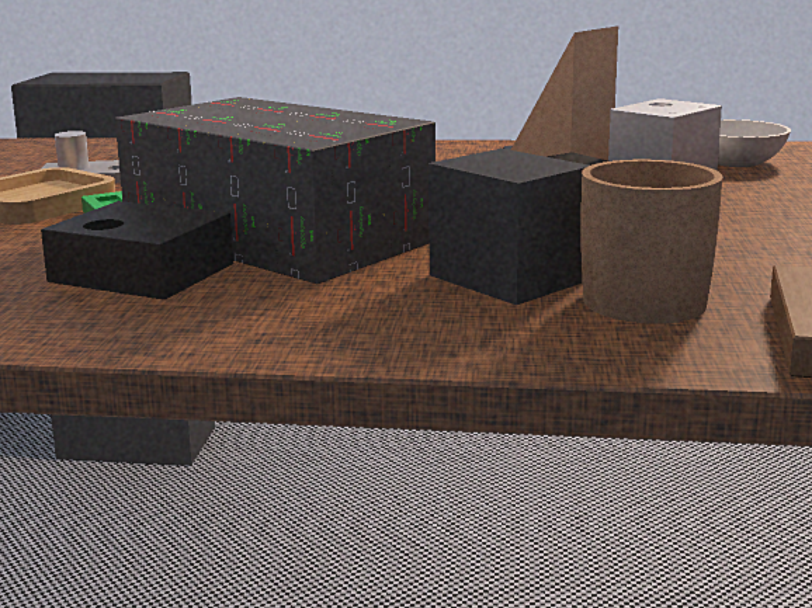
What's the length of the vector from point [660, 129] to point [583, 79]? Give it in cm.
10.4
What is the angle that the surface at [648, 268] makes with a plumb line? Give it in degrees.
3
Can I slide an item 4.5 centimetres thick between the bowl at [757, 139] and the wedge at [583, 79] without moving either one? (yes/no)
yes
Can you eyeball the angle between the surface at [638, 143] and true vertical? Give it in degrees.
0
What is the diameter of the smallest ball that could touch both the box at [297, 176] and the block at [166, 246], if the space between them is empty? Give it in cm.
0.4
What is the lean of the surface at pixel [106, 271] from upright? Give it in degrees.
0
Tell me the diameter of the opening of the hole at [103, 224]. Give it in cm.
2.8
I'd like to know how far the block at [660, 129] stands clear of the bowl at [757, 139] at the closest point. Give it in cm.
2.1
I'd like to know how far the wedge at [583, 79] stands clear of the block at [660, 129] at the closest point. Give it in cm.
4.0
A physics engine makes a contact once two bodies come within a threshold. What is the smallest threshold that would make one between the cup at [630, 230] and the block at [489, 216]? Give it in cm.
0.9
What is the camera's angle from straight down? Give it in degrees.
70
